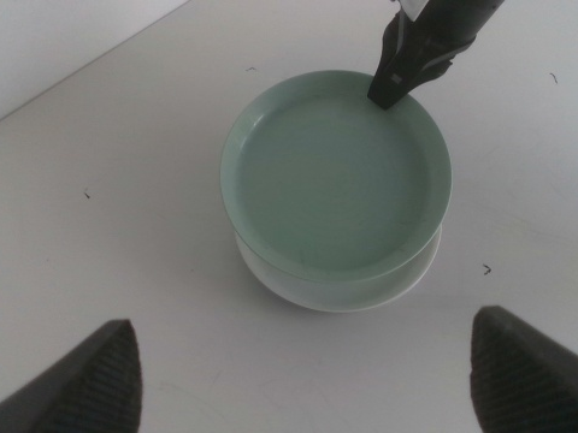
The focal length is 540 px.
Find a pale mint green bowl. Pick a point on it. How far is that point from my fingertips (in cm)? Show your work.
Where the fingertips would meet: at (309, 358), depth ≈ 11.9 cm
Pale mint green bowl: at (335, 181), depth ≈ 44.4 cm
Forward = object depth - fingertip depth = 44.4 - 11.9 = 32.5 cm
Right of the fingertips ≈ 3.2 cm
Down from the fingertips ≈ -6.0 cm
Distance = √(forward² + right² + down²) = √(32.5² + 3.2² + (-6.0)²) = 33.2 cm
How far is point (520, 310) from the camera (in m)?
0.466
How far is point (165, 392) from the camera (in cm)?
44.0
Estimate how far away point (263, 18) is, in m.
0.702
